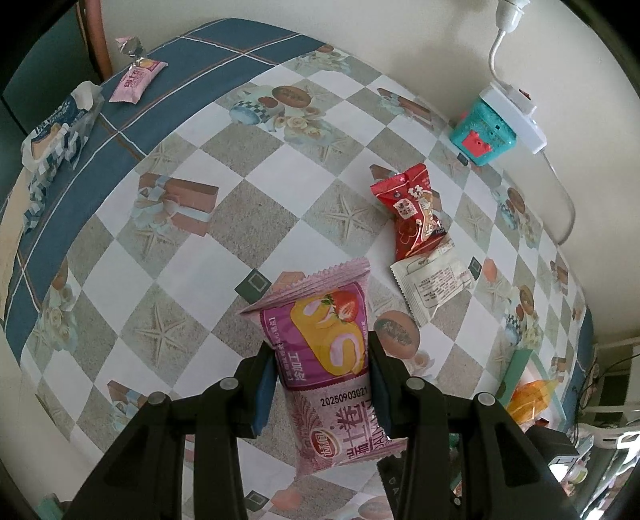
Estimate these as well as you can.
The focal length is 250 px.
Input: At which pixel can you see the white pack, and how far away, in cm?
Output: x=434, y=282, 20.6 cm
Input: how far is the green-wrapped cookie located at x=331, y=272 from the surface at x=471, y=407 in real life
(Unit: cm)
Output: This photo doesn't show any green-wrapped cookie.
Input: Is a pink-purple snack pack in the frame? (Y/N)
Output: Y
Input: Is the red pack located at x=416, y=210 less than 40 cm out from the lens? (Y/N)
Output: Y
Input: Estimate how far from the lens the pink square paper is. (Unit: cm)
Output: I can't answer that: there isn't a pink square paper in the photo.
